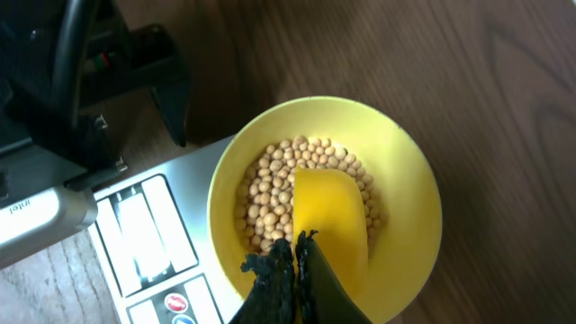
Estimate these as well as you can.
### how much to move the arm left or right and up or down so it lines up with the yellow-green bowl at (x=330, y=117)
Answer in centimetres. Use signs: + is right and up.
[2.6, 2.4]

